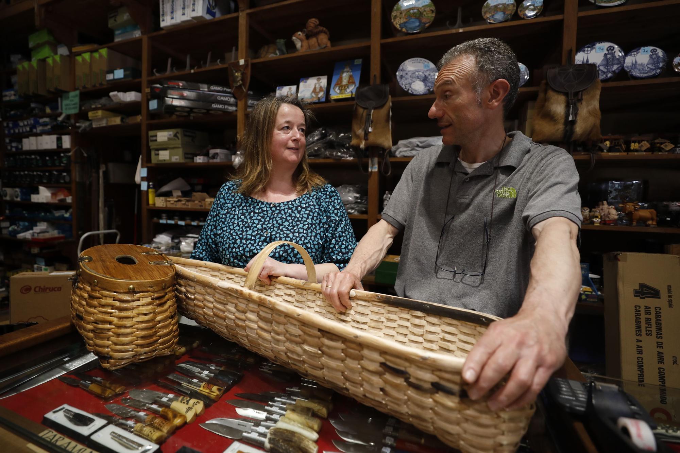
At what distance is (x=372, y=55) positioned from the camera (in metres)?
2.17

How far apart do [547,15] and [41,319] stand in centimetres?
403

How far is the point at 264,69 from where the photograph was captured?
265 cm

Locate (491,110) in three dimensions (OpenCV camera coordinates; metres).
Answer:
(0.49, -0.37, 1.04)

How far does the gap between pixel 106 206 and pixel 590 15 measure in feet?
15.3

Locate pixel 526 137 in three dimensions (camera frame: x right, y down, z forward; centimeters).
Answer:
(64, -30, 110)

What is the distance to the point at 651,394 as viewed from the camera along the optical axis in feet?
2.12

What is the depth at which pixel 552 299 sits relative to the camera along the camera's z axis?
0.55 m

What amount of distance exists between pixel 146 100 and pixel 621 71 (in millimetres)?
3641

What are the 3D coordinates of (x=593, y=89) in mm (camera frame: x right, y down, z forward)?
(1349, -731, 1716)

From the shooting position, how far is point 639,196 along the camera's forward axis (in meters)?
1.91

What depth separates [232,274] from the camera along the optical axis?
1.01 meters

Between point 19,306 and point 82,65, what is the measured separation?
2.54 m

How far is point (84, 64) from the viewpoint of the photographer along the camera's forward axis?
3346 millimetres

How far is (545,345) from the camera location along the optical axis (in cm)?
45

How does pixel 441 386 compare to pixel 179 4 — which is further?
pixel 179 4

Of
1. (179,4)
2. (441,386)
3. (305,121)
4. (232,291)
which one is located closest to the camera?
(441,386)

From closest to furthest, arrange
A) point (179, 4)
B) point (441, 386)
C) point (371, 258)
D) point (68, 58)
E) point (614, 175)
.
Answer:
1. point (441, 386)
2. point (371, 258)
3. point (614, 175)
4. point (179, 4)
5. point (68, 58)

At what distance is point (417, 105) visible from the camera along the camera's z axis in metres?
2.24

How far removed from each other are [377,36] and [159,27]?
7.65ft

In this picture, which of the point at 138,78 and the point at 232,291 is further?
the point at 138,78

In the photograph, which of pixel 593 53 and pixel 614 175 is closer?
pixel 593 53

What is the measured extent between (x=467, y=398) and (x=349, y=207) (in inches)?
80.1
